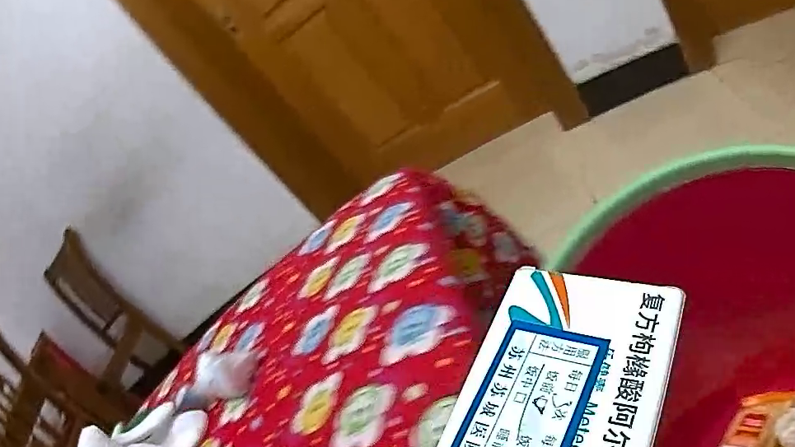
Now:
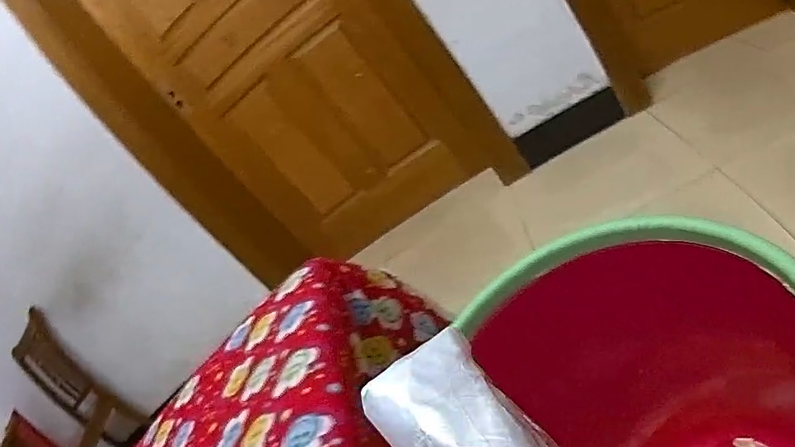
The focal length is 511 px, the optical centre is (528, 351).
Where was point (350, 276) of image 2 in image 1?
[439, 187]
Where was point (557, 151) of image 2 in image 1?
[618, 102]
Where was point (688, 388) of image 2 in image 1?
[782, 324]
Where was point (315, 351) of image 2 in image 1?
[420, 246]
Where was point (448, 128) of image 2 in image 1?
[510, 70]
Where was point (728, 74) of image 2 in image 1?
[794, 45]
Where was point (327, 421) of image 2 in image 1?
[445, 311]
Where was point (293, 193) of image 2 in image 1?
[346, 124]
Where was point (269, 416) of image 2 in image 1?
[368, 310]
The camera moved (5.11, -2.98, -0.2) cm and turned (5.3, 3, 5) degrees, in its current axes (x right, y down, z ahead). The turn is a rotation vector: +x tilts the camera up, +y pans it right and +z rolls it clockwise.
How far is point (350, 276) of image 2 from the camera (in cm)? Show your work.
Same point in image 1: (439, 187)
Lens distortion: too large to triangulate
Depth ≈ 45.4 cm
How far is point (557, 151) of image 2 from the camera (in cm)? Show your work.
Same point in image 1: (618, 102)
Lens distortion: too large to triangulate
Depth ≈ 150.3 cm
